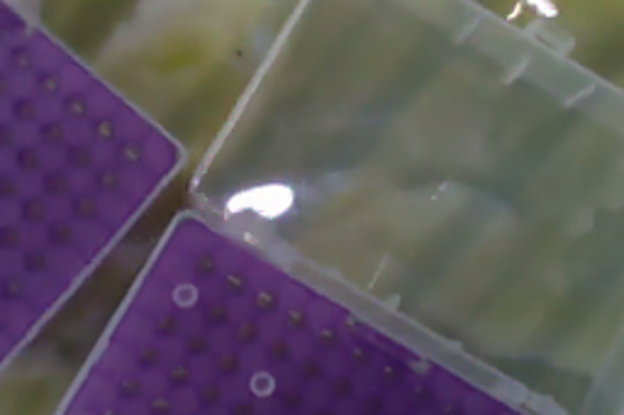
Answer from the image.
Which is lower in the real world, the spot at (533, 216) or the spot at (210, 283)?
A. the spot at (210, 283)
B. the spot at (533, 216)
B.
